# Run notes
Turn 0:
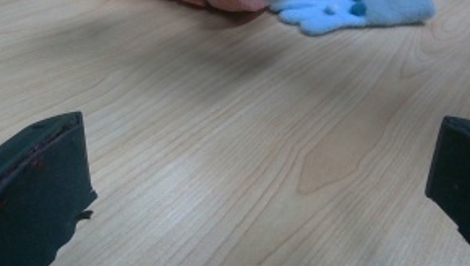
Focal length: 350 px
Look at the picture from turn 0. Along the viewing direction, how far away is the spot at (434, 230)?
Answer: approximately 14.9 centimetres
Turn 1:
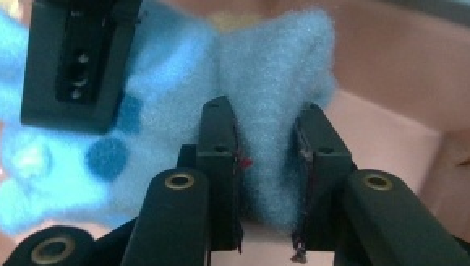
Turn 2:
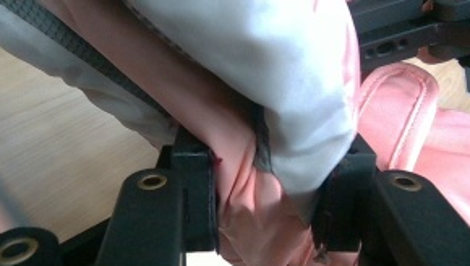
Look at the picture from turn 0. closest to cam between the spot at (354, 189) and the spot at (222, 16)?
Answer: the spot at (354, 189)
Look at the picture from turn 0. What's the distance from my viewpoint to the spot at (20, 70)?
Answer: approximately 20.4 centimetres
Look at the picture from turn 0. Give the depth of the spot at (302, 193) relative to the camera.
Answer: approximately 15.7 centimetres
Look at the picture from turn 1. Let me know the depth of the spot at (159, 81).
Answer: approximately 10.1 centimetres
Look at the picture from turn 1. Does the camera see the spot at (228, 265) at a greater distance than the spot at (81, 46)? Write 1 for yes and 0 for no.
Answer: 1
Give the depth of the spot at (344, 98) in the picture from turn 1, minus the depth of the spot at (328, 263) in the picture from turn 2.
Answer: 10.0 centimetres
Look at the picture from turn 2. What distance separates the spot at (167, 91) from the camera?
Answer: approximately 7.9 centimetres
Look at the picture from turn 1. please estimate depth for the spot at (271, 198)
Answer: approximately 8.7 centimetres
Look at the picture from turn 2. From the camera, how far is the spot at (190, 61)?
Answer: approximately 7.7 centimetres
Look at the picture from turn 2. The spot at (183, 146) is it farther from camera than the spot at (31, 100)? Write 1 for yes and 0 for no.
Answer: 0
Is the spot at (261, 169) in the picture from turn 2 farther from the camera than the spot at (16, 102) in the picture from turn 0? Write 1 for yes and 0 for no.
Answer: 0
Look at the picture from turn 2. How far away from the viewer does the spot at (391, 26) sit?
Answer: approximately 9.3 centimetres
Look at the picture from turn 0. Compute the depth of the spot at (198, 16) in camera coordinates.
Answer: approximately 27.3 centimetres
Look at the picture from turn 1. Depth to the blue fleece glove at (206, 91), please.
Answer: approximately 10.4 centimetres
